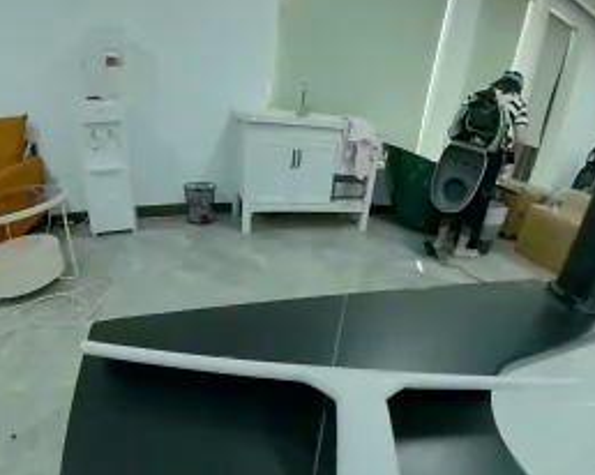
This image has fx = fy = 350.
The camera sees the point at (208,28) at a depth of 233.0 centimetres.
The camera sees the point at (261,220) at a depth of 271.5 centimetres.
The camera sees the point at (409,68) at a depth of 290.8 centimetres.
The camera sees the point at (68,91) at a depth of 217.0 centimetres.
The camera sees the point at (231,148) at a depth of 267.7 centimetres.
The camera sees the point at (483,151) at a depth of 196.9 centimetres.
